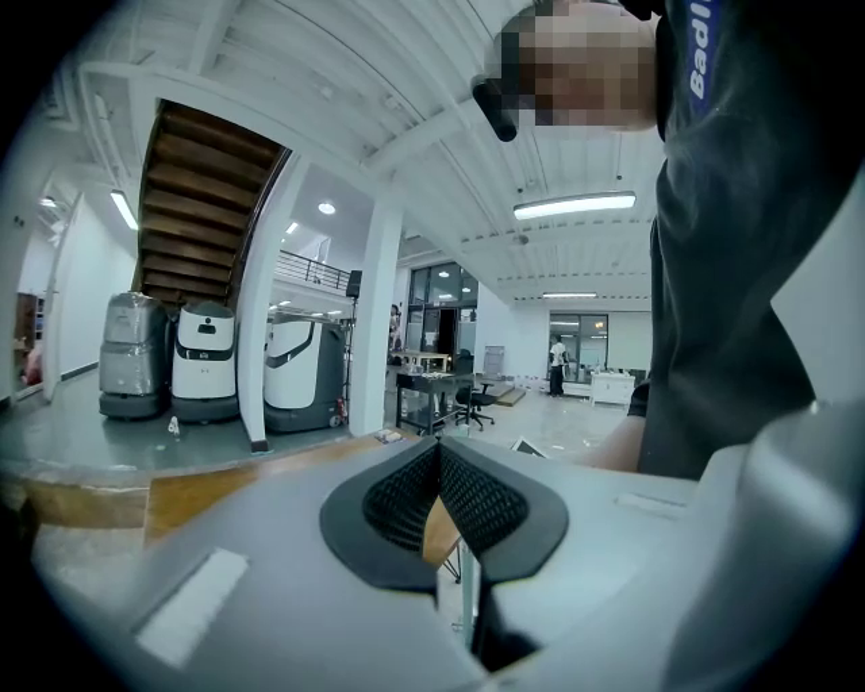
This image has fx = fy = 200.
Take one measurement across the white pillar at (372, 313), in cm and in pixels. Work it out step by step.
Physical span ≈ 31.0 cm
Edge pixels: (355, 311), (389, 315)
Span in pixels = √((389 - 355)² + (315 - 311)²) = 34 px
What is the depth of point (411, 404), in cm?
230.7
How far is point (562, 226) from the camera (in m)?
2.204
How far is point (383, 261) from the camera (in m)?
1.699
